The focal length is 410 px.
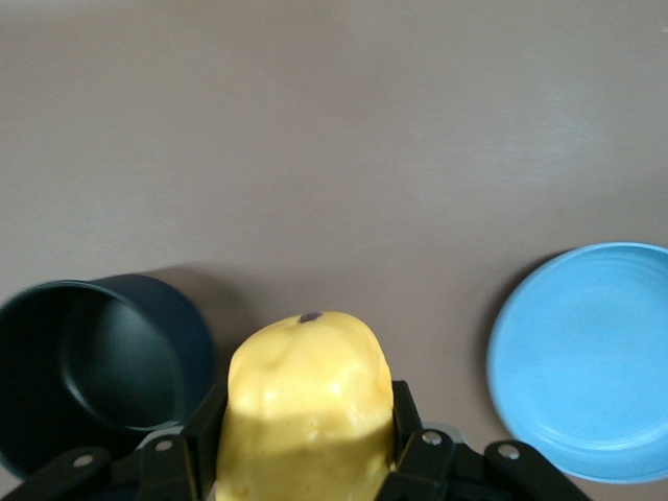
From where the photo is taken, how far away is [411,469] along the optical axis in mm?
96

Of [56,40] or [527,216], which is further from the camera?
[56,40]

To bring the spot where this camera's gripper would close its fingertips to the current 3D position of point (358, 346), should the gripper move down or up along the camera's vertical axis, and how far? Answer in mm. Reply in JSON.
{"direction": "up", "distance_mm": 28}

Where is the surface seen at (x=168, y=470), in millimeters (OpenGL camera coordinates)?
(-42, -54, -99)

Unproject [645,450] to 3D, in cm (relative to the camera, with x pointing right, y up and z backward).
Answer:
(26.0, -16.7, -33.8)

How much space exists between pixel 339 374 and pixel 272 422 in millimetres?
25

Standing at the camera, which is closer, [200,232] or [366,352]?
[366,352]

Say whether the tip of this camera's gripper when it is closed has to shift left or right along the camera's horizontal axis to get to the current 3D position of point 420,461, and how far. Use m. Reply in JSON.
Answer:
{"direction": "right", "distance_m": 0.032}

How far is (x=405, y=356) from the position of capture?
0.364 metres

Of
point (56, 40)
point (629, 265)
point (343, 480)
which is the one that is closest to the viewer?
point (343, 480)

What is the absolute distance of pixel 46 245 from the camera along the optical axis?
388 millimetres

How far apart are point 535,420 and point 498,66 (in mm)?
304

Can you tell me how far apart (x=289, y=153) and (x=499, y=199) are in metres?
0.187

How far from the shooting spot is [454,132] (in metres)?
0.346

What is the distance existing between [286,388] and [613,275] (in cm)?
32.2

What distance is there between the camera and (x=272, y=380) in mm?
128

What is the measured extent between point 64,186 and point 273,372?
36.3 centimetres

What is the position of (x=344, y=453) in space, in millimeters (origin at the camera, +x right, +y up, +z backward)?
(3, -61, -122)

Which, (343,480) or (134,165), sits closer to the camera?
(343,480)

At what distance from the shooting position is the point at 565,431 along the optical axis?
347 millimetres

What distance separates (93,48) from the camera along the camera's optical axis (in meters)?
0.370

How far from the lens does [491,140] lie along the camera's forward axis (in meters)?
0.343

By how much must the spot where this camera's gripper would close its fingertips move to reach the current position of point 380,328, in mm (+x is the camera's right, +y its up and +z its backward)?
(50, -9, -201)

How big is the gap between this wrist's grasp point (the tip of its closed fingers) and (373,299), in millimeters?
205

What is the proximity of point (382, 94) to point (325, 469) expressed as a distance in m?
0.308

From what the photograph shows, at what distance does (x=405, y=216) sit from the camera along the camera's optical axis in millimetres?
355

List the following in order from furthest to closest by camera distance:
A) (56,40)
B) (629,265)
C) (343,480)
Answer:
(56,40), (629,265), (343,480)
